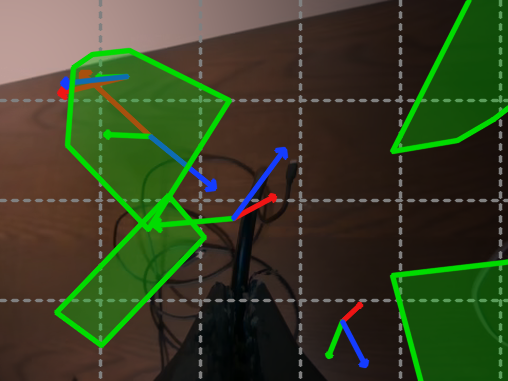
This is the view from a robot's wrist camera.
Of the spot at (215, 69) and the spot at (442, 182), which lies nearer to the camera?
spot at (442, 182)
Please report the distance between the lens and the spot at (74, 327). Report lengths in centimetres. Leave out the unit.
54.1
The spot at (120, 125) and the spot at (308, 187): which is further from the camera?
spot at (120, 125)
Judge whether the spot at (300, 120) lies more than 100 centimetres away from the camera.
nope
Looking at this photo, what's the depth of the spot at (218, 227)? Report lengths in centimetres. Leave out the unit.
51.3
